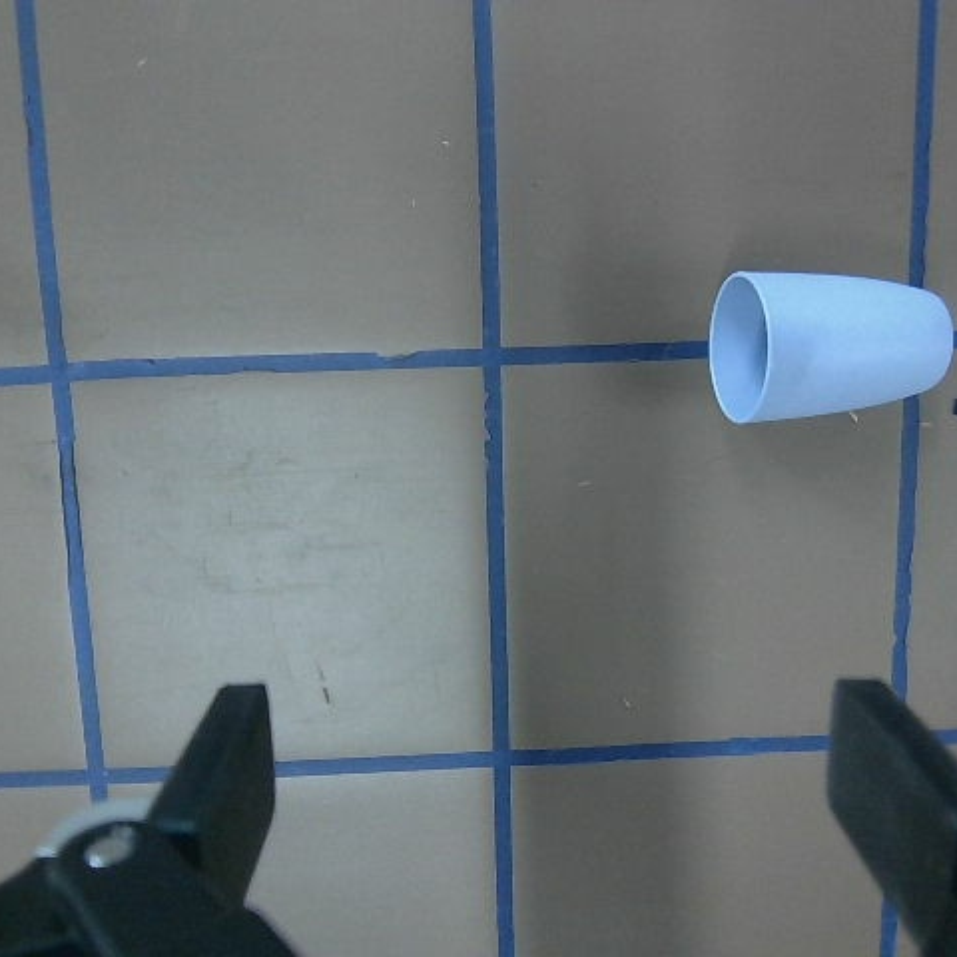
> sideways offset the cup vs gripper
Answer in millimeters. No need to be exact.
137 millimeters to the right
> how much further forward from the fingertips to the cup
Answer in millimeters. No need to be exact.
305 millimeters
